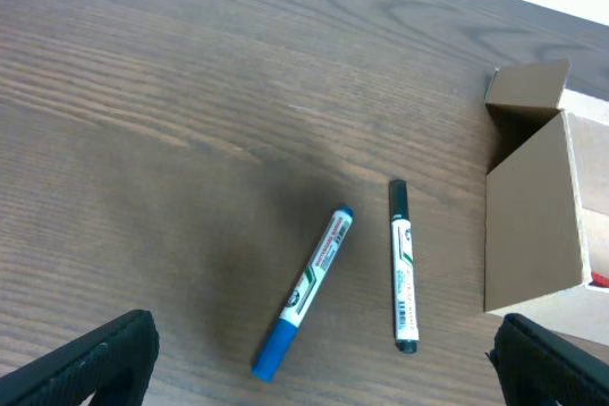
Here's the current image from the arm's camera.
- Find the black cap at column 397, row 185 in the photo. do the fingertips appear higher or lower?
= lower
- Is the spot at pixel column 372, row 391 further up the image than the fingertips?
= no
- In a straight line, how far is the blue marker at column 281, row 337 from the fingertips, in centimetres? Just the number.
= 16.4
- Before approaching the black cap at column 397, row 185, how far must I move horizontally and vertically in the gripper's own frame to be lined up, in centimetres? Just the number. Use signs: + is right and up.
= [6.4, -5.6]
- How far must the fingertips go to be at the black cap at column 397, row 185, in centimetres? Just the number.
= 24.0
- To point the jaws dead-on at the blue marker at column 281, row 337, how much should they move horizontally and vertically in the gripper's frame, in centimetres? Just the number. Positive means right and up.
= [-2.7, -11.8]
